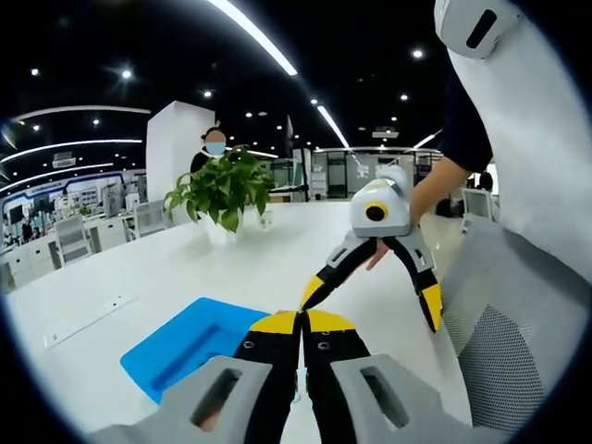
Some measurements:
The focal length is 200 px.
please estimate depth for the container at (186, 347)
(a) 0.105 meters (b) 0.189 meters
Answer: b
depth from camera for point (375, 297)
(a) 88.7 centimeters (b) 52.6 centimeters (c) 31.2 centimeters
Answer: c
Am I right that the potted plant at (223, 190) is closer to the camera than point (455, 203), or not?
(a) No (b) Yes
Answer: b
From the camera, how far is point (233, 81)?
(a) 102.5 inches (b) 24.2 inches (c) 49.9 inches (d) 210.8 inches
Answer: a
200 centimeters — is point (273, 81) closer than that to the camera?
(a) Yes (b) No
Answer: b
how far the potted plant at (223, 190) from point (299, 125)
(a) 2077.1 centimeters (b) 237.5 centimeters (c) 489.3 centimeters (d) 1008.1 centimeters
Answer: c
